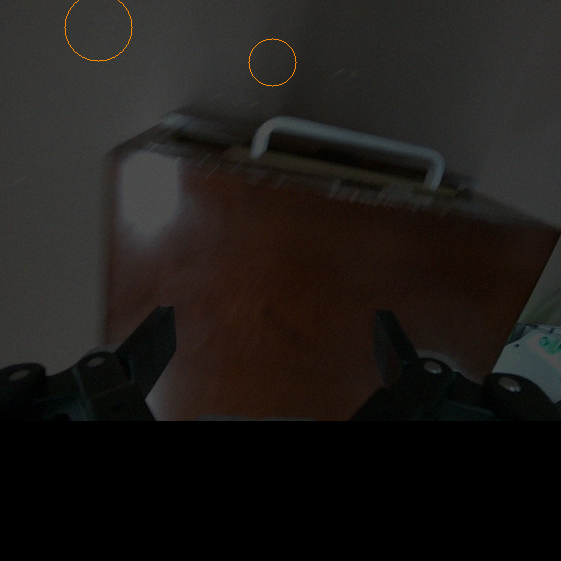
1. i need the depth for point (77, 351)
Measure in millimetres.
479
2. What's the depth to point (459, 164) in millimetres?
466
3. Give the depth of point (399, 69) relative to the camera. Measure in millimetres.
409
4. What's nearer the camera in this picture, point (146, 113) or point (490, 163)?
point (146, 113)
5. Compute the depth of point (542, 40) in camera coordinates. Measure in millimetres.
423
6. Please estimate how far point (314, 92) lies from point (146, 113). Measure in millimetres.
195
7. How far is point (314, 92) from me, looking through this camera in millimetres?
403
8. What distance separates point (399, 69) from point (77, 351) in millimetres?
574
